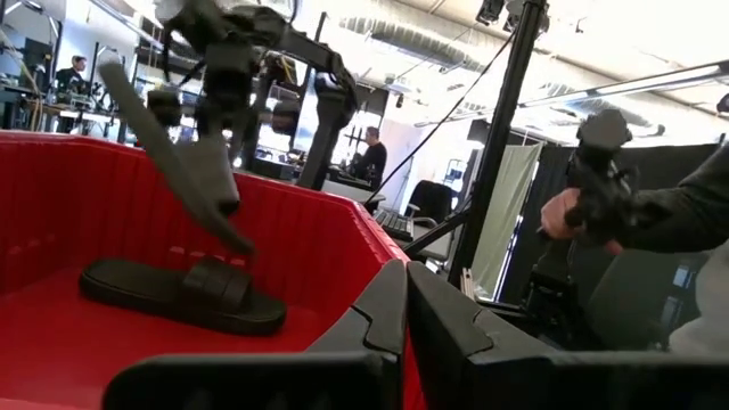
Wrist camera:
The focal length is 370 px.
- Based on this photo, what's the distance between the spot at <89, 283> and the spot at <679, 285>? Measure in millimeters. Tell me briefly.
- Looks like 2018 millimetres.
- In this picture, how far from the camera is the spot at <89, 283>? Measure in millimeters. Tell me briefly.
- Close to 487 millimetres.
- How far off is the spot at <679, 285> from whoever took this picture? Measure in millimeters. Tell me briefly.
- About 1552 millimetres.
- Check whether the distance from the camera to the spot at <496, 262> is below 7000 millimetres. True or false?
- true
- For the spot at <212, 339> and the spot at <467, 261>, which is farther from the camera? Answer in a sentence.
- My answer is the spot at <467, 261>.
